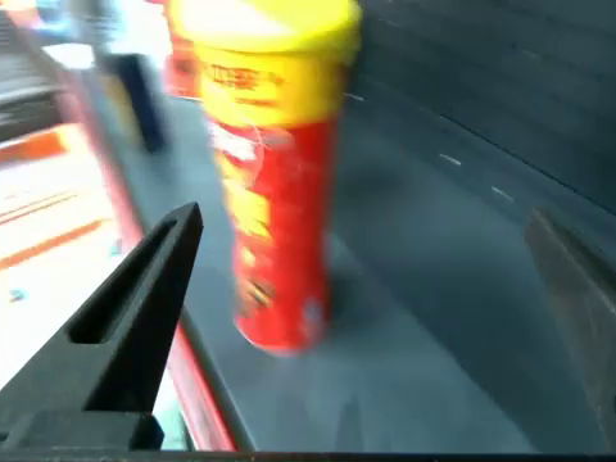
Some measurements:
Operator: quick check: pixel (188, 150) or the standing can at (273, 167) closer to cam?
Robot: The standing can at (273, 167)
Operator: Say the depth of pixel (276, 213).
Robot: 8.8 inches
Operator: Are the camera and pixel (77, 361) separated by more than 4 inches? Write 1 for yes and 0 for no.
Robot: 0
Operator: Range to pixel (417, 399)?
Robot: 10.8 inches
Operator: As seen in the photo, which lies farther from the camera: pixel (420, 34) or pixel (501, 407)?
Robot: Pixel (420, 34)
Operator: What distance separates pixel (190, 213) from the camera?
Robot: 4.5 inches
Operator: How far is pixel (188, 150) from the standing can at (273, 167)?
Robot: 12.8 inches
